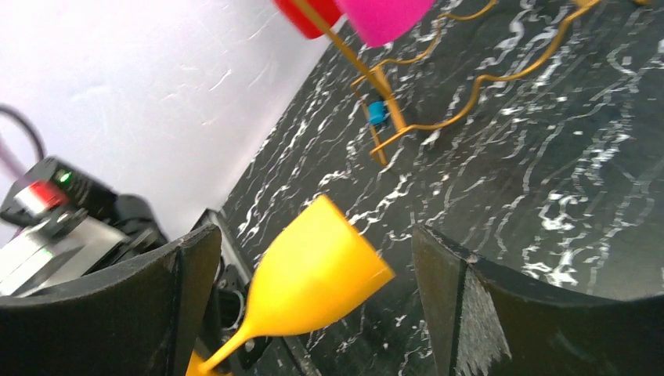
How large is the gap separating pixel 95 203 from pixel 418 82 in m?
0.453

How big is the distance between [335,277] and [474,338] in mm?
136

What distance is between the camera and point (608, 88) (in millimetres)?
351

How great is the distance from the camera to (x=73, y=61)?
55.8cm

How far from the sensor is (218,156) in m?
0.757

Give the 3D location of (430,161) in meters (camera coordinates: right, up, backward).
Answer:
(0.132, 0.040, -0.459)

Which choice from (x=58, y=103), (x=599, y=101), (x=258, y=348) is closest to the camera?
(x=599, y=101)

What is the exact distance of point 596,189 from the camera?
32.4cm

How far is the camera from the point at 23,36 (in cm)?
51.6

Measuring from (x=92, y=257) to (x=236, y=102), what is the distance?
53.6cm

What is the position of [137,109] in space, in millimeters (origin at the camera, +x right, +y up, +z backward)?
(-368, 155, -635)

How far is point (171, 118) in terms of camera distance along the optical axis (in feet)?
2.210

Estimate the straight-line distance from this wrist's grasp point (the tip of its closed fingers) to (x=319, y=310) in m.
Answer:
0.096

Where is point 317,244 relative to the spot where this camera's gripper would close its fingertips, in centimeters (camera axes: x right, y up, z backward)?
(-0.2, -1.7, -7.5)

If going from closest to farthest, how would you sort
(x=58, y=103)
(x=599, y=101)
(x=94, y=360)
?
(x=94, y=360) → (x=599, y=101) → (x=58, y=103)

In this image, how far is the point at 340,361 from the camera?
43.1cm

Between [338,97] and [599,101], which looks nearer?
[599,101]

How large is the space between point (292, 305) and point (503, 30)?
0.464 m

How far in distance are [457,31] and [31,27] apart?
2.146 feet

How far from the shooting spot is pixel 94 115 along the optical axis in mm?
606

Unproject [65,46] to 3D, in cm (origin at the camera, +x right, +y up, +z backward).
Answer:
(-43.4, 23.5, -54.5)

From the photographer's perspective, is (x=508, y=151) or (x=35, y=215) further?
(x=508, y=151)

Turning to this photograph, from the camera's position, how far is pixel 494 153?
15.95 inches

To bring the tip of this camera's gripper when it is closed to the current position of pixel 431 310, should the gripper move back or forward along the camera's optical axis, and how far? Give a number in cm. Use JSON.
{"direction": "back", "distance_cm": 2.7}

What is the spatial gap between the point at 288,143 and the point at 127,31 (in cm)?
33.8

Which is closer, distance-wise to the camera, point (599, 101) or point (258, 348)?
point (599, 101)

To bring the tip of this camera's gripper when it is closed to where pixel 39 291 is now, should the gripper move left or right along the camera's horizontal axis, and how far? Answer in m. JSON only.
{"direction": "left", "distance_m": 0.058}
